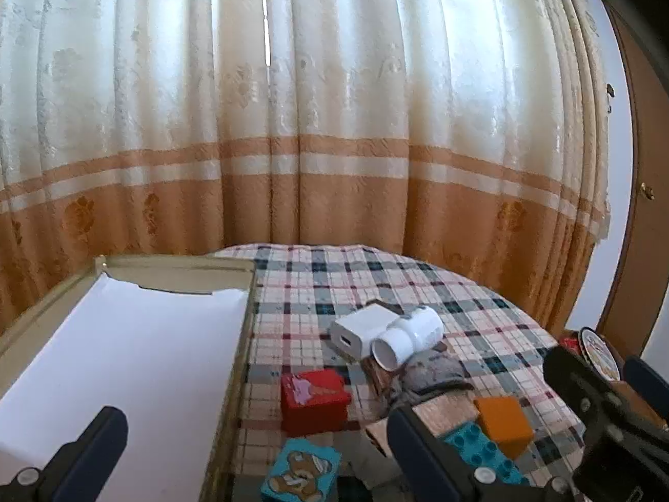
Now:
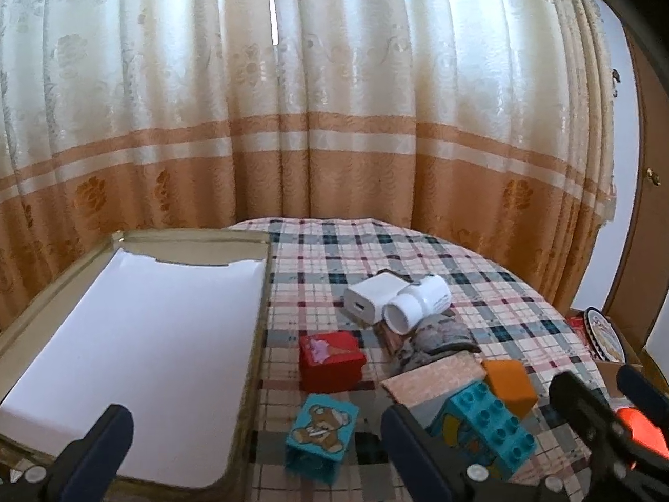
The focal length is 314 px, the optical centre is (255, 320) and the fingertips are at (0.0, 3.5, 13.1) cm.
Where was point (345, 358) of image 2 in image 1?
[328, 398]
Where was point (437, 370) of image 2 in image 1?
[426, 411]
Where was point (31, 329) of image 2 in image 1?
[10, 353]
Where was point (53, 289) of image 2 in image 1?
[34, 313]
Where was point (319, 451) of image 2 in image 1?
out of view
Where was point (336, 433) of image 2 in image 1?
[315, 482]
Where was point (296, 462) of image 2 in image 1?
out of view
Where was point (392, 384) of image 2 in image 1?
[377, 428]
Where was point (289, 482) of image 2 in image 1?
out of view
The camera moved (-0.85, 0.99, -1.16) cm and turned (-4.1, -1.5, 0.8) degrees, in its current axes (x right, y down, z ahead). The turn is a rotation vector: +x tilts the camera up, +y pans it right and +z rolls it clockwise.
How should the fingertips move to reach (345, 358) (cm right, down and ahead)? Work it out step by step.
Match in image 1: (328, 398)
Lens distortion: too large to triangulate
Depth by eye ≈ 20.1 cm
Right of the camera ≈ 5.9 cm
Down from the camera ≈ 2.5 cm
From the fingertips = (right, down, depth) − fingertips = (5.9, 2.5, 20.1) − (0.0, 3.5, 13.1) = (5.9, -1.0, 7.0) cm
Between the fingers? no
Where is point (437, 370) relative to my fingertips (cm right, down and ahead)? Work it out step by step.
Match in image 1: (426, 411)
Lens distortion: too large to triangulate
Depth by eye ≈ 17.0 cm
Right of the camera ≈ 11.3 cm
Down from the camera ≈ 3.1 cm
From the fingertips = (right, down, depth) − fingertips = (11.3, 3.1, 17.0) − (0.0, 3.5, 13.1) = (11.3, -0.4, 3.9) cm
Between the fingers? no
